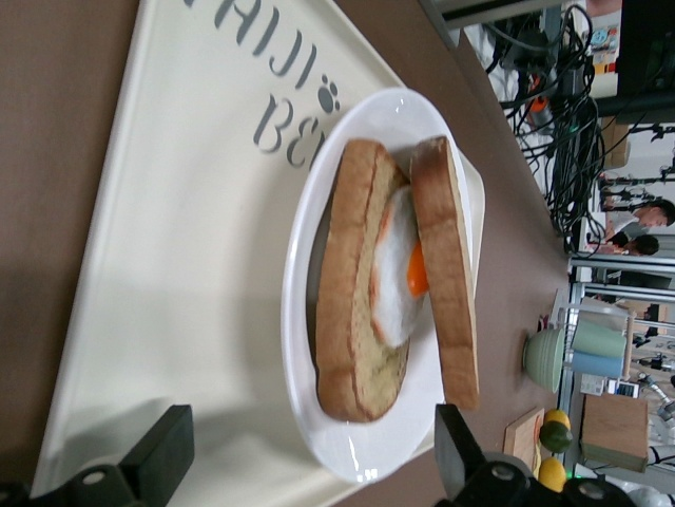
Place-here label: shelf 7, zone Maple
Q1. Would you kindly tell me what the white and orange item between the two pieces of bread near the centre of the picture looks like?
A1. It looks like a fried egg.

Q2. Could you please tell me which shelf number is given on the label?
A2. Shelf 7

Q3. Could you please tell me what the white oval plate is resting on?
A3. A cream-coloured tray

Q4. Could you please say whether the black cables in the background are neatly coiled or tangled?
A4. The black cables are tangled together in a messy pile.

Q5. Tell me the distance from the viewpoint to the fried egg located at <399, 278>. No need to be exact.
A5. The estimated depth of the fried egg located at <399, 278> from the camera is 22 centimetres.

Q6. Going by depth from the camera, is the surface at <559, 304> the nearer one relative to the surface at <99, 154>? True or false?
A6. False

